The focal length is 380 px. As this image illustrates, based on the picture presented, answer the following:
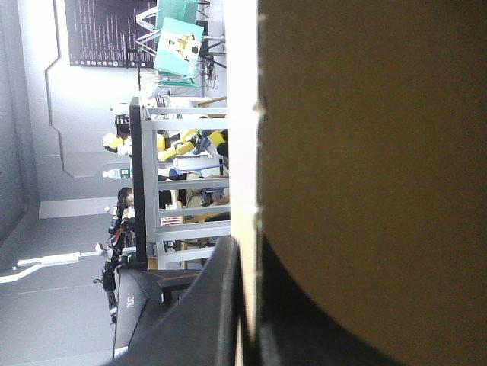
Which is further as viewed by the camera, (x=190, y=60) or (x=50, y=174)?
(x=50, y=174)

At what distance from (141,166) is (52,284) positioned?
103.16 inches

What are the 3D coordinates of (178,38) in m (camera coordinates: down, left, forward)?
(-0.913, 0.444, 2.743)

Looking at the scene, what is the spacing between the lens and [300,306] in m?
0.077

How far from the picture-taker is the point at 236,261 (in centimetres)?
10.0

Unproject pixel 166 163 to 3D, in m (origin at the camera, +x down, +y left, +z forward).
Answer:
(-0.006, 0.673, 3.449)

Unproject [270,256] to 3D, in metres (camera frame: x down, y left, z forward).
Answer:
(0.024, -0.008, 0.097)

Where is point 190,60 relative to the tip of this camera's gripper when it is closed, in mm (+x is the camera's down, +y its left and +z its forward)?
(-795, 374, 2659)

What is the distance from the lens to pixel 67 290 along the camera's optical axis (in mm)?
3485

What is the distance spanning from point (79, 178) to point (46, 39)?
1.720m

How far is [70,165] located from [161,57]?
2778mm

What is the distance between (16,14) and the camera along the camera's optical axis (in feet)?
14.206

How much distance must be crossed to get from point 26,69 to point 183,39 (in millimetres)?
2749

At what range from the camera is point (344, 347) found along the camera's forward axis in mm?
62

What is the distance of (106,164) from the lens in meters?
4.959

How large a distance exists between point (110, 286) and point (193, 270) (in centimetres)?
49.4

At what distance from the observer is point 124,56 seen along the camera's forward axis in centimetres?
469.3

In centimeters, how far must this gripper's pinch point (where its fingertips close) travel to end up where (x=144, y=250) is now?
168.1

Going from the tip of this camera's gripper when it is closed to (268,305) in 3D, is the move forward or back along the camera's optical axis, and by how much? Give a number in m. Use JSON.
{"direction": "back", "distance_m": 0.042}

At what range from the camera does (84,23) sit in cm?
450.6

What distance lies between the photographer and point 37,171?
15.744 ft

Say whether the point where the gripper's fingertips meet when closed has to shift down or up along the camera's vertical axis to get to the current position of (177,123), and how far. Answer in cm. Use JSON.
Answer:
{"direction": "up", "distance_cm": 22.0}

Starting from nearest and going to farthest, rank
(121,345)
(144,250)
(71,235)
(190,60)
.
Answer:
(121,345) → (144,250) → (190,60) → (71,235)

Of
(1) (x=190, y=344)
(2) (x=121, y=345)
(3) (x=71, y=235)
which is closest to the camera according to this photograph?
(1) (x=190, y=344)

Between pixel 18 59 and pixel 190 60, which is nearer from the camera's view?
pixel 190 60

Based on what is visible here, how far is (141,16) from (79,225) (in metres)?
2.771

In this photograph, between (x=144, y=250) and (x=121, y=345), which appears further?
(x=144, y=250)
